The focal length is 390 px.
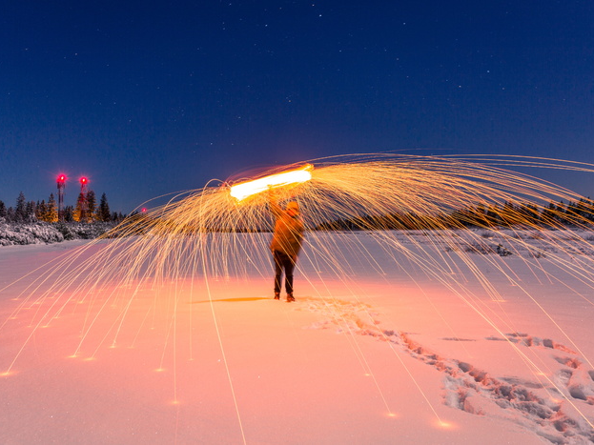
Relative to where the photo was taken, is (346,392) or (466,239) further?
(466,239)

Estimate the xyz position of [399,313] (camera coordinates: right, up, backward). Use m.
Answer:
(1.17, -1.05, -4.43)

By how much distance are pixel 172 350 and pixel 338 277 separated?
5.46 m

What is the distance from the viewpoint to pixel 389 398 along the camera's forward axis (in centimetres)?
222

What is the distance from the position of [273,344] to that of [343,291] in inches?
126

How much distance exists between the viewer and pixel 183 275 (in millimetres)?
8429

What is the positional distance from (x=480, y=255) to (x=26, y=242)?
18497mm

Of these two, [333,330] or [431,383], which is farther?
[333,330]

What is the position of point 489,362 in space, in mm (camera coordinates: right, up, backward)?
(1390, -1013, -2812)

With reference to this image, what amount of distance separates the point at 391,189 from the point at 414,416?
232cm

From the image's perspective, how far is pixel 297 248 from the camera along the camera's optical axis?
5.62m

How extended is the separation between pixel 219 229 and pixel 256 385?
299 cm

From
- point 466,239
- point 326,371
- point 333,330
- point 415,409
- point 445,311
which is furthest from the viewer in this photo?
point 466,239

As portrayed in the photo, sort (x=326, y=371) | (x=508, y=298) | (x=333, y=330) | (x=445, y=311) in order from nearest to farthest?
1. (x=326, y=371)
2. (x=333, y=330)
3. (x=445, y=311)
4. (x=508, y=298)

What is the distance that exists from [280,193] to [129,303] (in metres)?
2.41

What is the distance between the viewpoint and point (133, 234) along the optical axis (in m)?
5.06

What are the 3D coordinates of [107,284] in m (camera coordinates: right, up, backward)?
(-3.34, -1.09, -6.74)

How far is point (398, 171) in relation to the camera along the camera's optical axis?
146 inches

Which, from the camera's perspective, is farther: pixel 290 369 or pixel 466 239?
pixel 466 239

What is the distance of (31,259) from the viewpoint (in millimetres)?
10824

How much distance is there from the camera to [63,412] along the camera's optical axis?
1.99 m

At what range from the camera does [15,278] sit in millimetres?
6968

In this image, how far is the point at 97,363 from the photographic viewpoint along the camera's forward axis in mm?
2708
